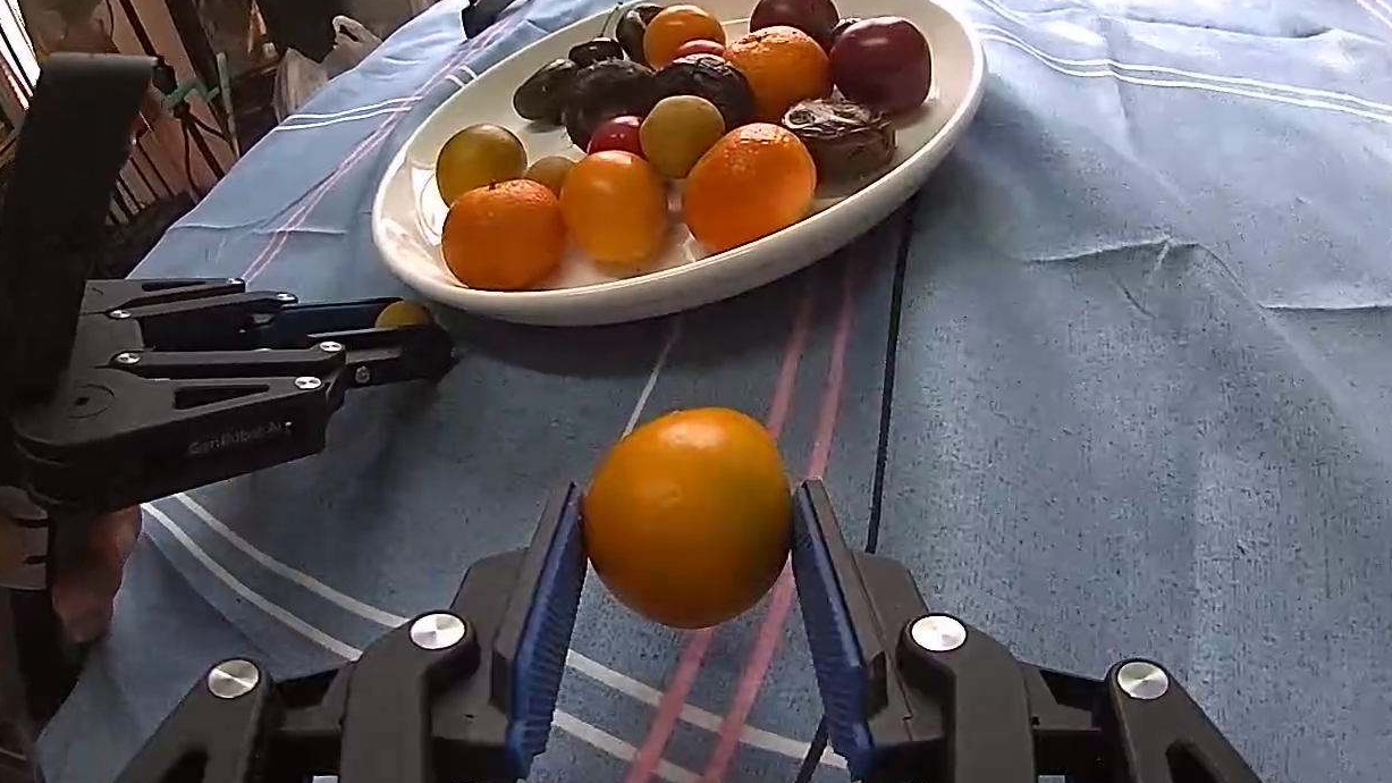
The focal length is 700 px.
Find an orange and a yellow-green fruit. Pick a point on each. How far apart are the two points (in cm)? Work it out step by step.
Orange: at (689, 506), depth ≈ 11.2 cm
Yellow-green fruit: at (683, 127), depth ≈ 22.3 cm
Offset in the image plane ≈ 9.4 cm
Depth offset = 22.3 − 11.2 = 11.1 cm
Total distance = √(offset in the image plane² + depth offset²) = √(9.4² + 11.1²) = 14.5 cm
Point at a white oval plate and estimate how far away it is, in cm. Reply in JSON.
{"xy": [689, 276], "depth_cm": 17.9}
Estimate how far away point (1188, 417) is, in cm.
13.8
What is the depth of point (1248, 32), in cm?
26.5
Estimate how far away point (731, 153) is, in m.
0.20
